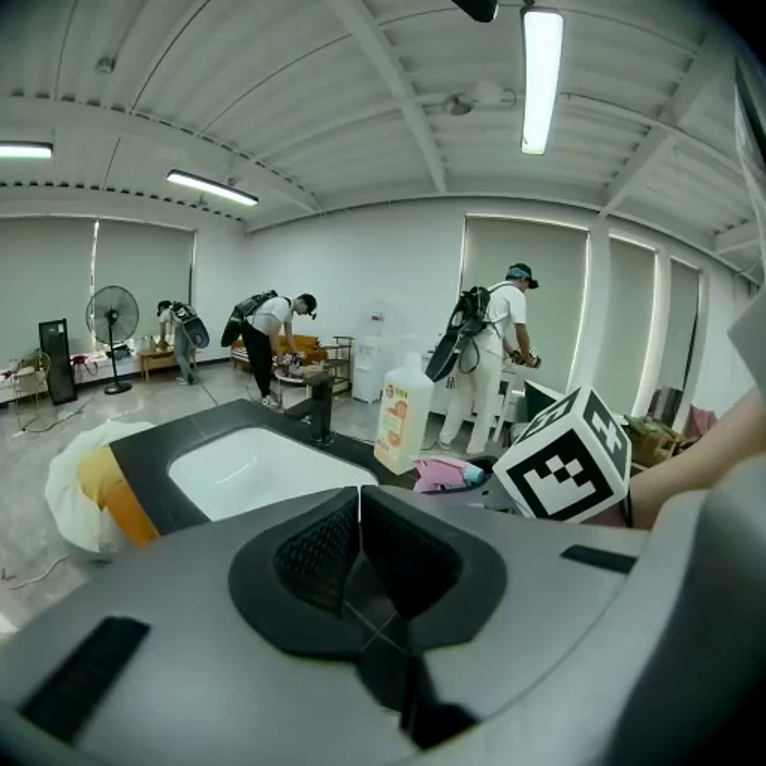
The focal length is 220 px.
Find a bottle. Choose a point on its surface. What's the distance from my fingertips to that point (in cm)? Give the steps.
Where the fingertips would meet: at (367, 482), depth ~ 11.0 cm
Bottle: at (407, 389), depth ~ 45.5 cm
Ahead = object depth - fingertip depth = 45.5 - 11.0 = 34.5 cm
Right of the fingertips ~ 10.6 cm
Down from the fingertips ~ -3.1 cm
Distance = sqrt(ahead**2 + right**2 + down**2) = sqrt(34.5**2 + 10.6**2 + (-3.1)**2) = 36.2 cm
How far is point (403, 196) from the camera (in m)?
2.340
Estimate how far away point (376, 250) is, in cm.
285.9
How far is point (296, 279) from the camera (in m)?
3.539
